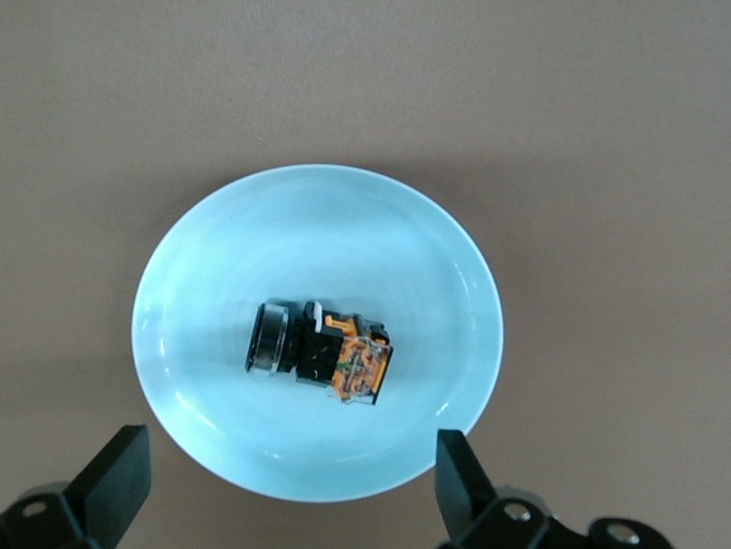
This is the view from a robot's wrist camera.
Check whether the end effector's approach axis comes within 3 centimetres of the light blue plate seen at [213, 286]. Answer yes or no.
No
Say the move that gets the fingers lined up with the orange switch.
0.9 centimetres to the right and 0.9 centimetres up
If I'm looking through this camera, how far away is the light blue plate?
25.2 centimetres
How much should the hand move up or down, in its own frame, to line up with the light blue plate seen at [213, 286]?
3.7 centimetres up
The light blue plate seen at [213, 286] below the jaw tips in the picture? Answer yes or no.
No
